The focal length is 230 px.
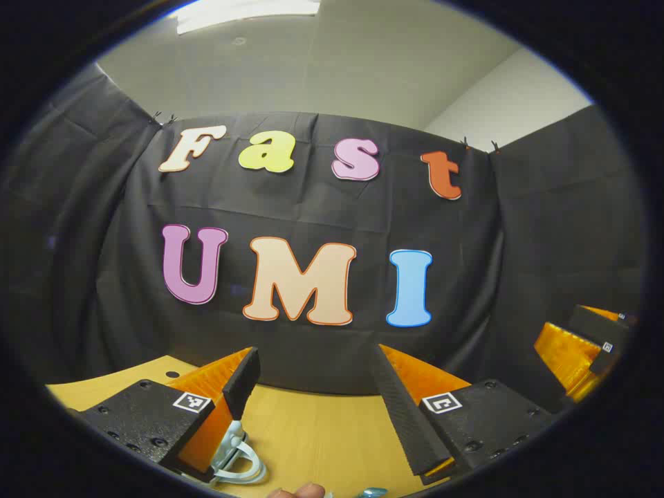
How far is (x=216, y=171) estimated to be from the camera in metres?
0.703

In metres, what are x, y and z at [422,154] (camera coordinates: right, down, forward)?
(0.393, -0.459, 0.816)

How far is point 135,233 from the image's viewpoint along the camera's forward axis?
0.635 m

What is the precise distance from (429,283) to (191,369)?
3.105 ft

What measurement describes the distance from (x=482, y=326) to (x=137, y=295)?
4.351 ft

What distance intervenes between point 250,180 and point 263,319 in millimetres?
540

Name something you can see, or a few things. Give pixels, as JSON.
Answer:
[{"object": "wooden table", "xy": [319, 429]}, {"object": "pale-blue suitcase handle", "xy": [236, 456]}]

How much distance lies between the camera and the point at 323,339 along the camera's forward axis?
0.654 metres

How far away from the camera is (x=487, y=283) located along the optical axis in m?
0.680

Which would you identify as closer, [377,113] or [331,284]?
[331,284]

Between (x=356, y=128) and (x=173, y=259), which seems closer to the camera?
(x=173, y=259)

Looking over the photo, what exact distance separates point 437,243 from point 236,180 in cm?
76.3

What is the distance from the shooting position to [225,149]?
28.32 inches

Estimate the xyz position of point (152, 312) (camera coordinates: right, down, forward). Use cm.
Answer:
(-68.8, 27.9, 61.1)

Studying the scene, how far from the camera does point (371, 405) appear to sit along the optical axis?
537 mm

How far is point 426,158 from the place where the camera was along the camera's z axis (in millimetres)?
813

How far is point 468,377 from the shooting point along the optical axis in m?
0.543

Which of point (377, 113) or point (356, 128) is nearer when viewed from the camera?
point (356, 128)
